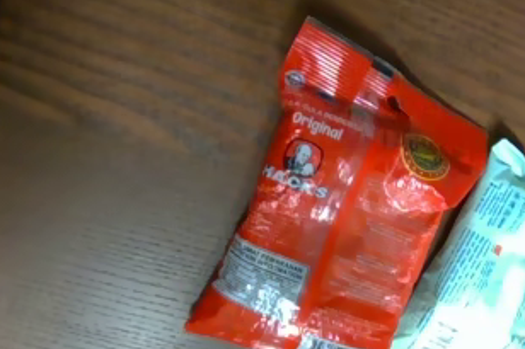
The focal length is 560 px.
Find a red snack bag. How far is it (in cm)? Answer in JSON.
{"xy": [336, 208], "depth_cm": 26.4}
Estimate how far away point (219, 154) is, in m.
0.286
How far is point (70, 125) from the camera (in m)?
0.277
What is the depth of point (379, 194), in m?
0.263
